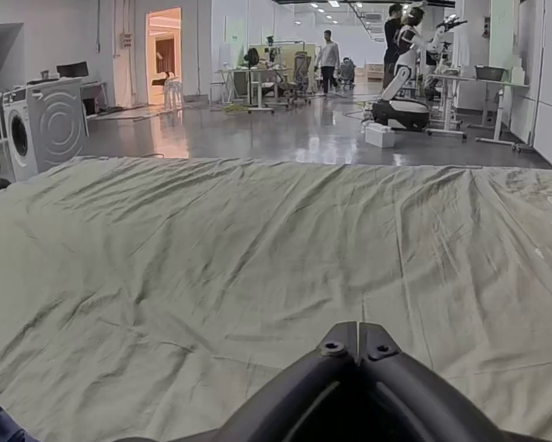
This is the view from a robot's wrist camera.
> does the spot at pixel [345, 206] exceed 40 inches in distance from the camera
No.
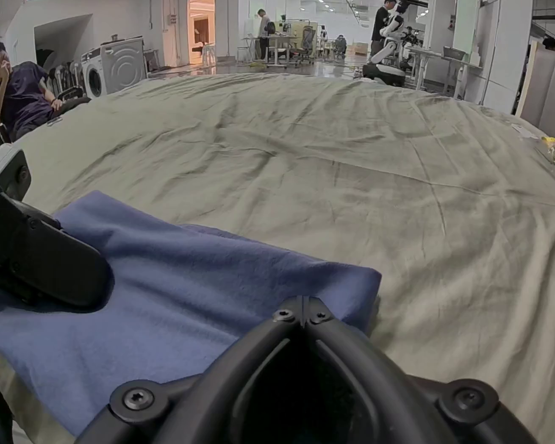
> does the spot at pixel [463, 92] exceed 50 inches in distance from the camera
Yes.
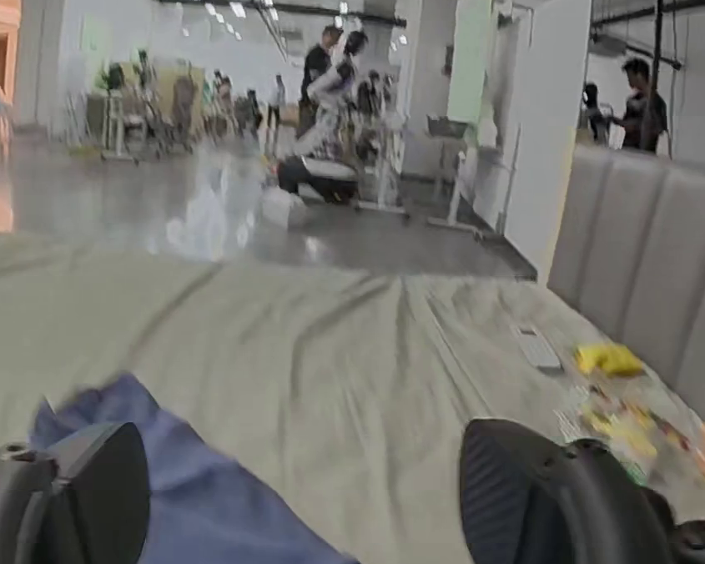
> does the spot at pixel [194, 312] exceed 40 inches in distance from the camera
No.
